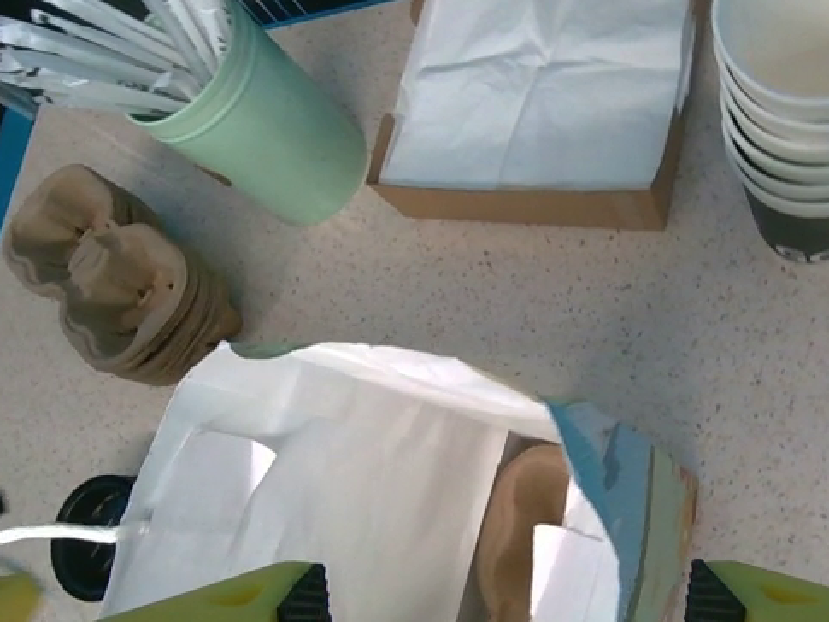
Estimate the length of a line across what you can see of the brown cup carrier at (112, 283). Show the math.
True span ≈ 10.5 cm
Opposite edges: (65, 331), (163, 233)
Span in pixels = √((163 - 65)² + (331 - 233)²) = 139 px
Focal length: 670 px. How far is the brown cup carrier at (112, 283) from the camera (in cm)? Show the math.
Distance from the camera = focal length × true span / span in pixels = 670 × 10.5 / 139 = 50.6 cm
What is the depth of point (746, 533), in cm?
37.8
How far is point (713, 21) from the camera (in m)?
0.255
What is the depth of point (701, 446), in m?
0.400
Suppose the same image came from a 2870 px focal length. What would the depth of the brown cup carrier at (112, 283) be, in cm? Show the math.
Distance from the camera = focal length × true span / span in pixels = 2870 × 10.5 / 139 = 216.8 cm
